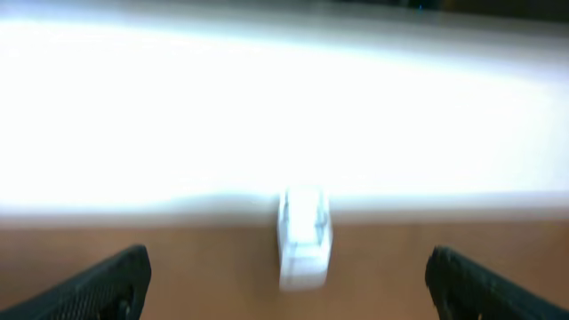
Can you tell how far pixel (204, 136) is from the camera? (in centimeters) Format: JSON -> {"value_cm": 49.7}
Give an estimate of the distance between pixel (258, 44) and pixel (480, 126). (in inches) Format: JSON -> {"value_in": 17.2}
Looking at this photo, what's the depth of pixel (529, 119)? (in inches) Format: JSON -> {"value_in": 21.2}
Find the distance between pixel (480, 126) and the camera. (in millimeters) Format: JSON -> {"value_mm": 538}
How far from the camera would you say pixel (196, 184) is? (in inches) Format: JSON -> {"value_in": 22.3}
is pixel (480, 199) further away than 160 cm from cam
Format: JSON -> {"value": false}
